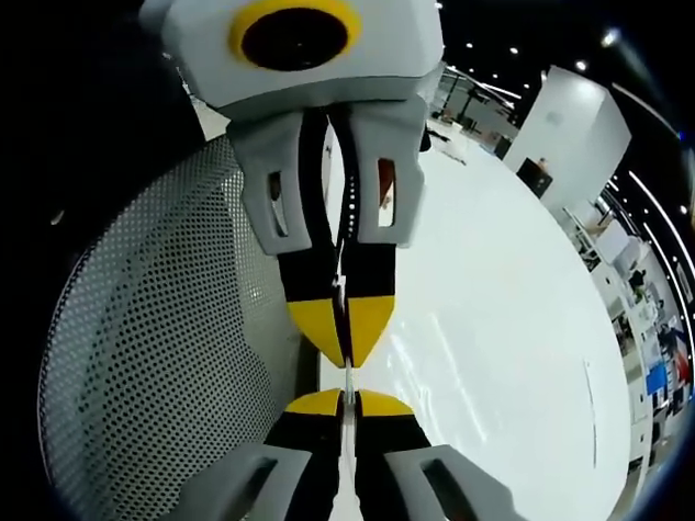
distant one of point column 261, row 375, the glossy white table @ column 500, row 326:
The glossy white table @ column 500, row 326
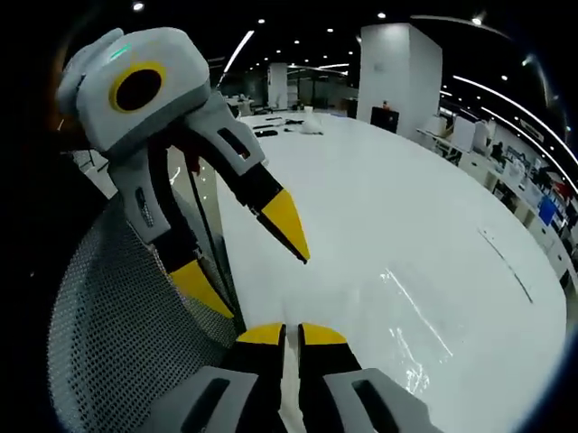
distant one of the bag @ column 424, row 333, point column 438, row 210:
Point column 438, row 210
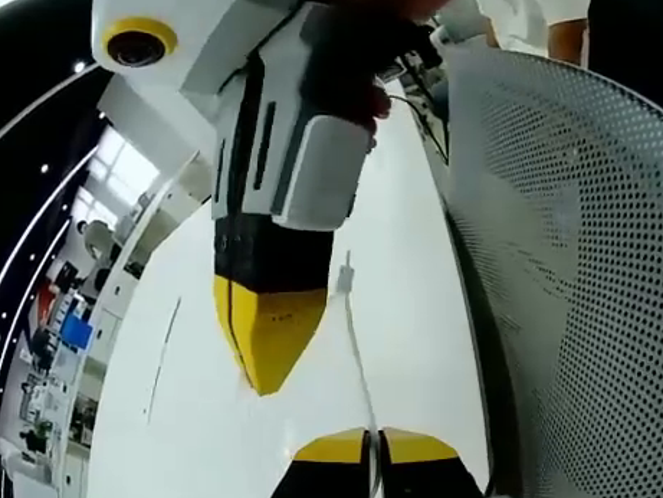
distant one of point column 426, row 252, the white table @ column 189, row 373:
The white table @ column 189, row 373
